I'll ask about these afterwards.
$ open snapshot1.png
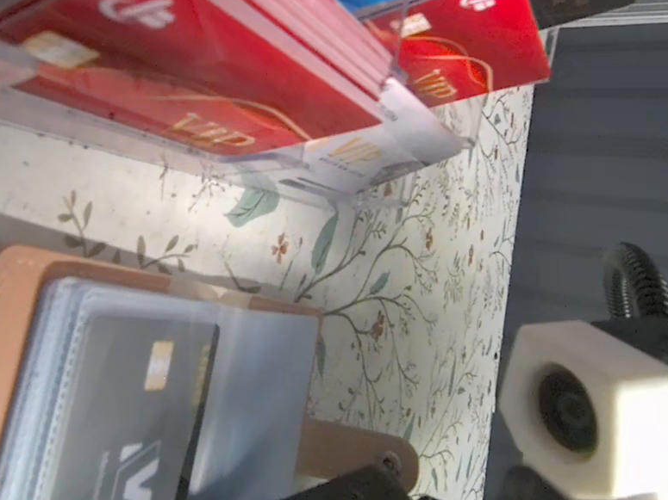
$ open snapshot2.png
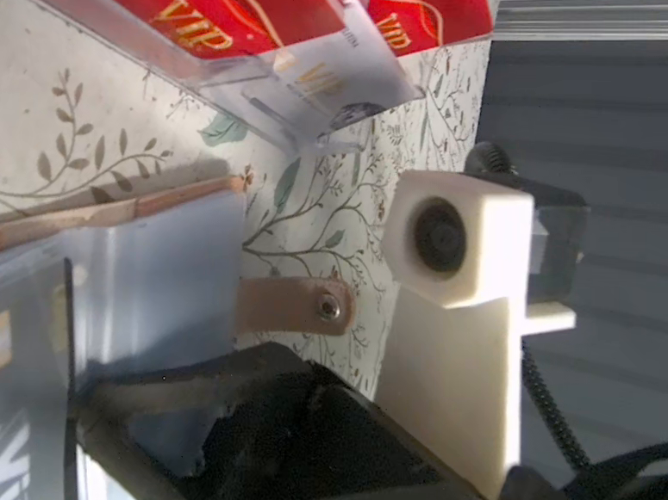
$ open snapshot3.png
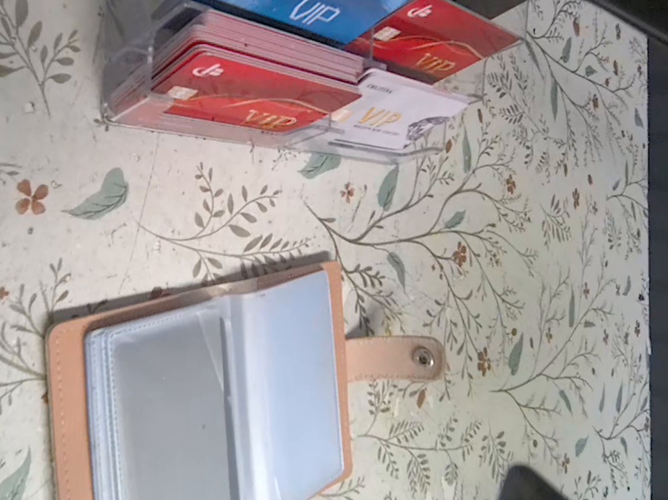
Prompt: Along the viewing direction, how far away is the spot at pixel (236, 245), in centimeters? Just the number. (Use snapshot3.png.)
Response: 26.4

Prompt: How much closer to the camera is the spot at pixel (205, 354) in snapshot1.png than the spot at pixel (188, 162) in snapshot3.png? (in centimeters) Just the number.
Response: 7.9

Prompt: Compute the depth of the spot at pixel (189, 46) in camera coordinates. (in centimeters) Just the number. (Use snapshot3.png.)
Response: 17.6

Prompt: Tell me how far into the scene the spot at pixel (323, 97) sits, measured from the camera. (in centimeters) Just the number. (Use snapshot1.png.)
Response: 11.6

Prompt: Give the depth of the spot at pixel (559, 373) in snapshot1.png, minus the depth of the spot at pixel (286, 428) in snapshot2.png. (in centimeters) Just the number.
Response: -3.6

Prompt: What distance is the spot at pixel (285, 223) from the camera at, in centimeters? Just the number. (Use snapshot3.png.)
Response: 28.8

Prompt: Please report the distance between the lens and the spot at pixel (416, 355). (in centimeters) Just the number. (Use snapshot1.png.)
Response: 40.6

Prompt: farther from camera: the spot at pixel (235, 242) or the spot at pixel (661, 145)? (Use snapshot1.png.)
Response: spot at pixel (661, 145)

